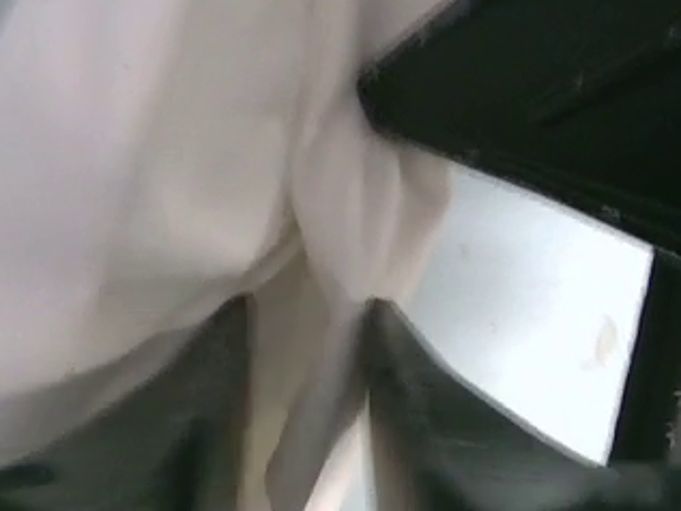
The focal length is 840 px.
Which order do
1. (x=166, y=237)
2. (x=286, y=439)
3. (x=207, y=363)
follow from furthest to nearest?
(x=286, y=439)
(x=166, y=237)
(x=207, y=363)

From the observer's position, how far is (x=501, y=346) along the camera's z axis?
0.210 metres

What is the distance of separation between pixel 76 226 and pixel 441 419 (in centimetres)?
6.7

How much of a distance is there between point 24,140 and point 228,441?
0.173ft

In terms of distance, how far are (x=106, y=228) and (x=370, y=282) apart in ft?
0.177

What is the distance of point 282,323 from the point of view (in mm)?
157

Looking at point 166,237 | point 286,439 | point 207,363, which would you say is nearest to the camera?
point 207,363

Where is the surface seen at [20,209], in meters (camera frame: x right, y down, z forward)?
(-0.047, -0.007, 0.122)

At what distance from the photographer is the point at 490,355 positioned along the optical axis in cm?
20.8

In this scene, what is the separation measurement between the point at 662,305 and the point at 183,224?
0.195 metres

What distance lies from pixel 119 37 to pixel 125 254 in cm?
3.4

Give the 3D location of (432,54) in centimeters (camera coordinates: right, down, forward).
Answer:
(1.5, -3.4, 14.0)

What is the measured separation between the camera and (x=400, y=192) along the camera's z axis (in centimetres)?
16.7

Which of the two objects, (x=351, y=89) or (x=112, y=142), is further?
(x=351, y=89)

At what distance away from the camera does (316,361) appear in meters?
0.158

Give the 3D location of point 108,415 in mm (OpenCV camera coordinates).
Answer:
(-26, 18, 93)

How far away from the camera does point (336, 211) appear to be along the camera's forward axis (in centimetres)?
15.5

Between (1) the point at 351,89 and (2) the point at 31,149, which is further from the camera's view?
(1) the point at 351,89

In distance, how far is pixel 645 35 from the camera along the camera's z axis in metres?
0.112

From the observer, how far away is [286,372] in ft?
0.518

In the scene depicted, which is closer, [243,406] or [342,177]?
[243,406]

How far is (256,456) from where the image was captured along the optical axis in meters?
0.158
